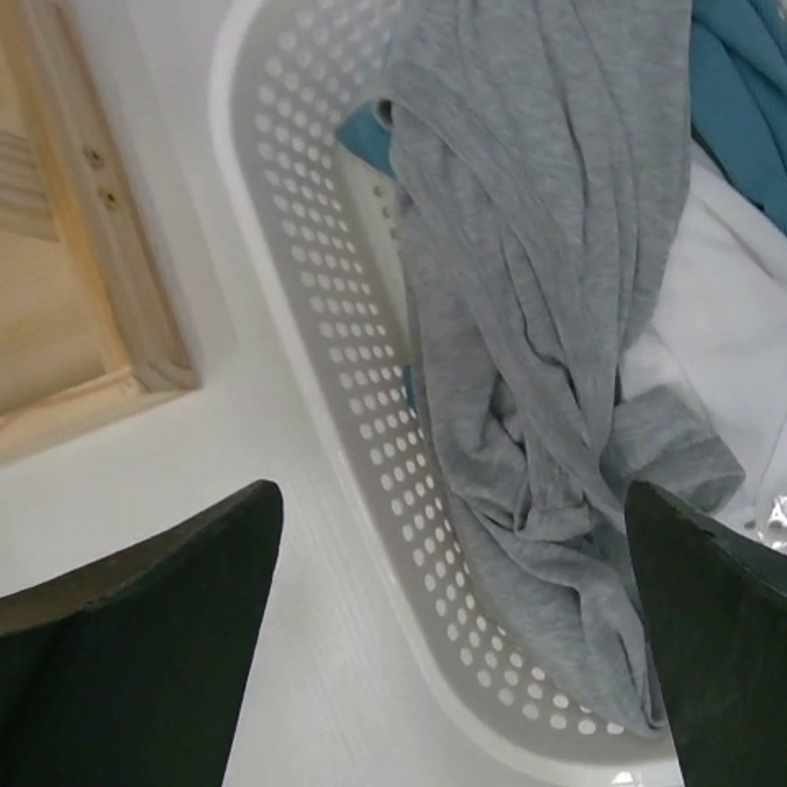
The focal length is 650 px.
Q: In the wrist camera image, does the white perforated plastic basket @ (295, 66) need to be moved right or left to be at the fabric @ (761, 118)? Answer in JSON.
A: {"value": "right"}
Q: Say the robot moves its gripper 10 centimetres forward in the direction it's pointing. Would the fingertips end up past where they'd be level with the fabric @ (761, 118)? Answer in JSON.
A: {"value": false}
